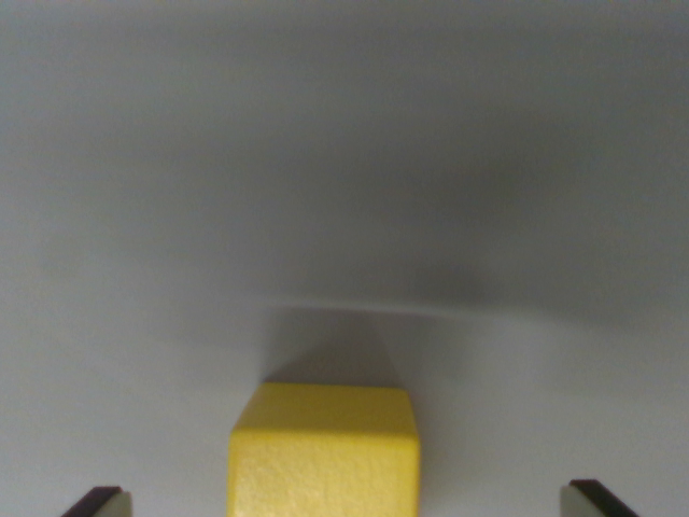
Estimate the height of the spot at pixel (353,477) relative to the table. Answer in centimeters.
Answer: 4.2
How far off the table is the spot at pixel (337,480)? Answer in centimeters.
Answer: 4.2
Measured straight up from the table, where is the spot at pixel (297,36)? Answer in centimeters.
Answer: 0.0
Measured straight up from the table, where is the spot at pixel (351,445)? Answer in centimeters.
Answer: 4.2
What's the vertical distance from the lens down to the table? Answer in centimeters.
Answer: 18.5
